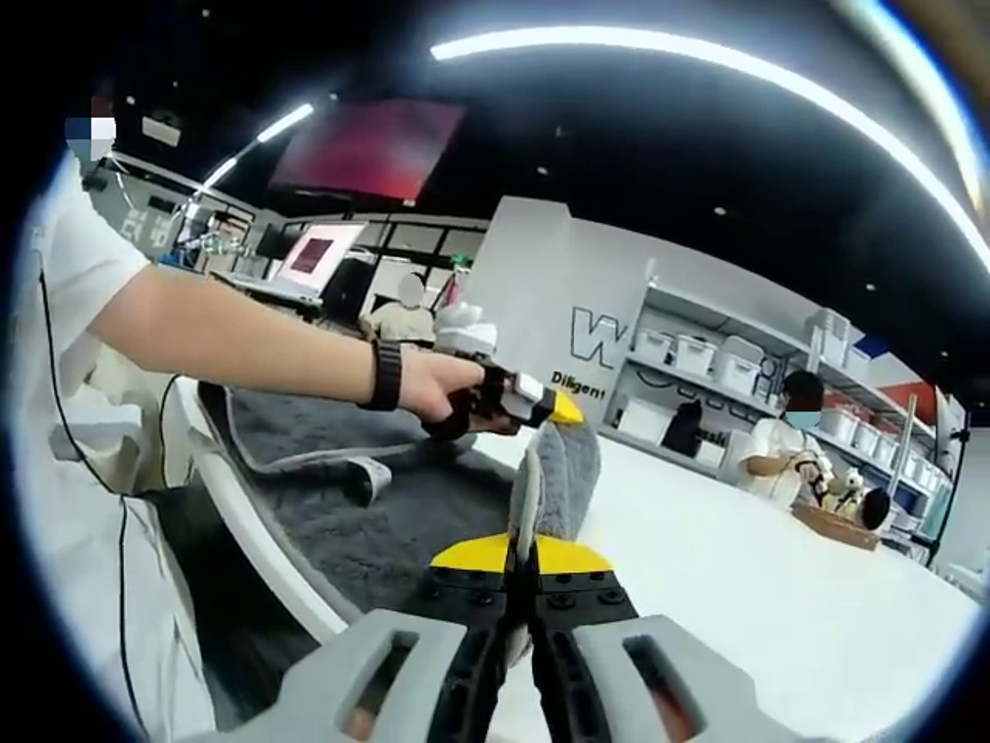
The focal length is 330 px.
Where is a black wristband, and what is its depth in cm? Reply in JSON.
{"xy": [387, 349], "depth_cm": 26.0}
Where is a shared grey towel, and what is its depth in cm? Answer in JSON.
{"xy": [362, 530], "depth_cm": 18.0}
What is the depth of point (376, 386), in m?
0.251
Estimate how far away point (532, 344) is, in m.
3.014
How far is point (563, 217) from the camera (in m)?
2.903
